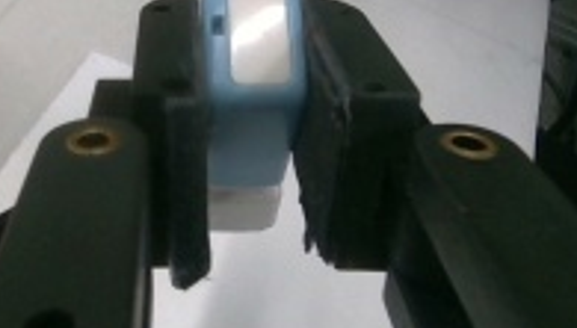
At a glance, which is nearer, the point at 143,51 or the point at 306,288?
the point at 143,51

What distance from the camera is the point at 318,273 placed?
0.677 feet

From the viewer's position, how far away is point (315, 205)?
0.098m

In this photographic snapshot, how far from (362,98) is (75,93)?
0.488 feet

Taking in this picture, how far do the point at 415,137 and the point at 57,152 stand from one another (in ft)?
0.145

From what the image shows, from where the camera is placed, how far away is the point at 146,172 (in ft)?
0.243

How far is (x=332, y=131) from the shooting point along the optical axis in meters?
0.089

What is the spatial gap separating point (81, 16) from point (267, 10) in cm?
14.5

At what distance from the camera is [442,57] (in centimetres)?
27.2

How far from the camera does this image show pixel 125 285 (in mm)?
57

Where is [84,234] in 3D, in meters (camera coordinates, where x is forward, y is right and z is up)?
(0.063, -0.020, -0.007)

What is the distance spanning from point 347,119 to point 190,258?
0.096 ft

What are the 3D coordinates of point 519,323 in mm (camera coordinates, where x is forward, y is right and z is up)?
(59, 19, -14)

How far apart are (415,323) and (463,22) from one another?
0.745 feet

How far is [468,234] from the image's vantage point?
0.068 m

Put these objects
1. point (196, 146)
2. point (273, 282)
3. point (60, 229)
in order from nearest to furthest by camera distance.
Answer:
point (60, 229), point (196, 146), point (273, 282)

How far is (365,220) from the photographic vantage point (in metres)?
0.094

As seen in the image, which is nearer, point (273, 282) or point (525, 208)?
point (525, 208)

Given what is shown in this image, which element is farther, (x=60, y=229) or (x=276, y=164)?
(x=276, y=164)

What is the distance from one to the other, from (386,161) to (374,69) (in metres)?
0.013

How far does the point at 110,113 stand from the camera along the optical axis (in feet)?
0.291

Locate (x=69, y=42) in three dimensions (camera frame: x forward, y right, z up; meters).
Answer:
(0.218, -0.078, 0.043)

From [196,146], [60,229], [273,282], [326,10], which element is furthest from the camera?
[273,282]
